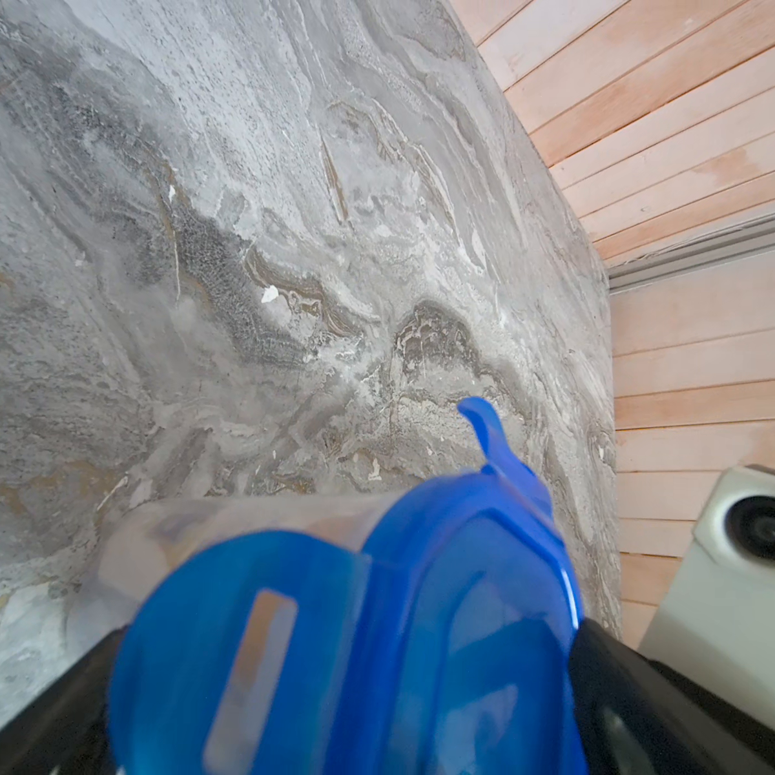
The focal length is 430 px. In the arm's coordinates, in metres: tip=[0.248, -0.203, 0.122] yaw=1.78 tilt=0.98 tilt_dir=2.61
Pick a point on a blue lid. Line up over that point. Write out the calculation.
Blue lid: pixel (386, 676)
Going straight down, the gripper lands at: (351, 642)
Gap right in the picture ≈ -0.011 m, ignoring height (the point only appears right of the landing spot because of the viewpoint)
Gap up in the picture ≈ 0.001 m
Picture right, in the arm's axes = (cos(yaw), sin(yaw)) = (cos(1.78), sin(1.78)) = (-0.208, 0.978)
Picture up, in the arm's axes = (-sin(yaw), cos(yaw)) = (-0.978, -0.208)
Move = gap right × picture right + gap up × picture up = -0.011 × (-0.208, 0.978) + 0.001 × (-0.978, -0.208) = (0.001, -0.011) m
New position = tip + move = (0.248, -0.203) + (0.001, -0.011) = (0.249, -0.214) m
Distance to move = √(0.001² + (-0.011)²) = 0.011 m
Lined up before moving (within 0.02 m)? 0.011 < 0.02, so yes
